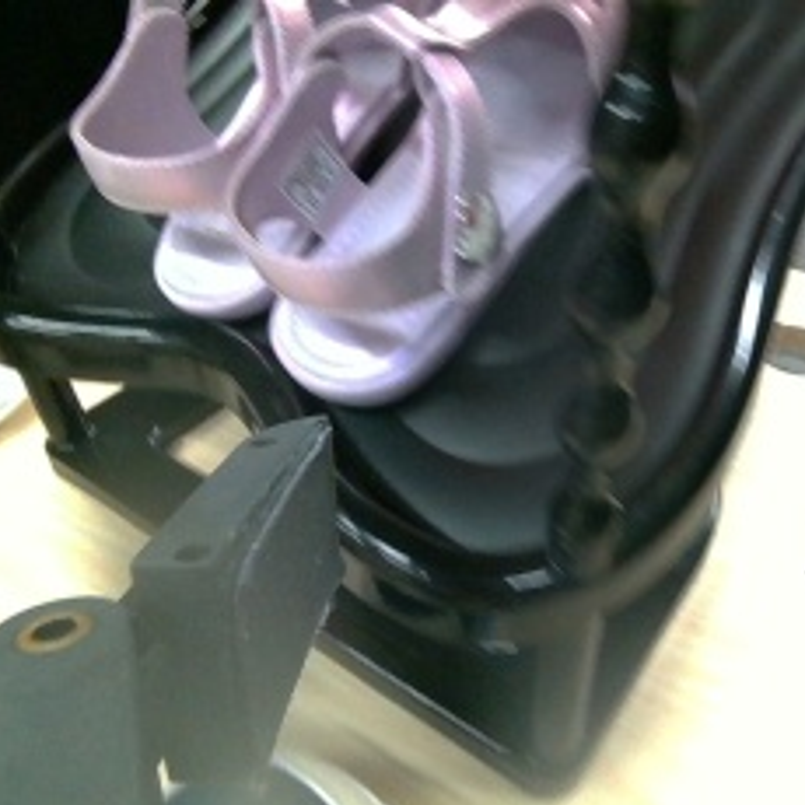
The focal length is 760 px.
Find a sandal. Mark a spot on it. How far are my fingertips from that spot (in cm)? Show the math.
Where the fingertips would meet: pixel (570, 463), depth ≈ 11.2 cm
Sandal: pixel (369, 271), depth ≈ 16.6 cm
Ahead = object depth − fingertip depth = 16.6 − 11.2 = 5.4 cm
Right of the fingertips ≈ -3.9 cm
Down from the fingertips ≈ -3.9 cm
Total distance = √(ahead² + right² + down²) = √(5.4² + (-3.9)² + (-3.9)²) = 7.7 cm
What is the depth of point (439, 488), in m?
0.192
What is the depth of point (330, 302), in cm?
17.2
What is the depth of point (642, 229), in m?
0.119
